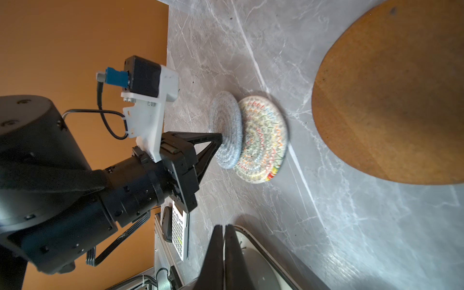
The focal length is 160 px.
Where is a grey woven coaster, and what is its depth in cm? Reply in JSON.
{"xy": [224, 110], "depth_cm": 23.9}
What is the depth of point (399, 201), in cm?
11.1
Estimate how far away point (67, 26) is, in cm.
38.2
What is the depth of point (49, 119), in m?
0.097
